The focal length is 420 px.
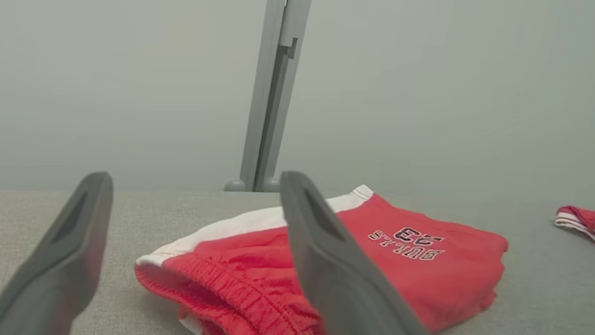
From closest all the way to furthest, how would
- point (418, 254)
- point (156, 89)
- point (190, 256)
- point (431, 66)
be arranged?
point (190, 256) → point (418, 254) → point (156, 89) → point (431, 66)

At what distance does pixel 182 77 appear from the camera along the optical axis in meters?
0.664

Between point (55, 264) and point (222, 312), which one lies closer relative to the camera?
point (55, 264)

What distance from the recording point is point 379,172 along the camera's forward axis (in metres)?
0.887

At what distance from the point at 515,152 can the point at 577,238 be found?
0.476m

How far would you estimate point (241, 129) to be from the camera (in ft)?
2.438

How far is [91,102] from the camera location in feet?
2.039

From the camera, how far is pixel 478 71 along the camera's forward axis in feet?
2.805

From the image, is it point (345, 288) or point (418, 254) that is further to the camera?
point (418, 254)

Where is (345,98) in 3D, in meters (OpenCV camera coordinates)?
(0.085, -0.124, 0.793)

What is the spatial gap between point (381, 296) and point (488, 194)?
3.282ft

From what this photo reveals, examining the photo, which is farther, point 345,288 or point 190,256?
point 190,256

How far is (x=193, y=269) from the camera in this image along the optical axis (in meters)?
0.238

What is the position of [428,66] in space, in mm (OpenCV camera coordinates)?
(230, -181, 816)

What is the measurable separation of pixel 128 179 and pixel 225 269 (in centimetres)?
52.8

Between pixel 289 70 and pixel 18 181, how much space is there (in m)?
0.497

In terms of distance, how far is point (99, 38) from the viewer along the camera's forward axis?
58.9 cm

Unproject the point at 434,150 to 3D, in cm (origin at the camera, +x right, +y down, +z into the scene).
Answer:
(26.3, -3.4, 90.3)

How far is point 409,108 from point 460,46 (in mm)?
135

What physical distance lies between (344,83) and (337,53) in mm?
57

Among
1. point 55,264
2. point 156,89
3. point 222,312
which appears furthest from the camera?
point 156,89

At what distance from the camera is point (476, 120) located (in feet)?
2.961

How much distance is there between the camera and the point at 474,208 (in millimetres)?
553
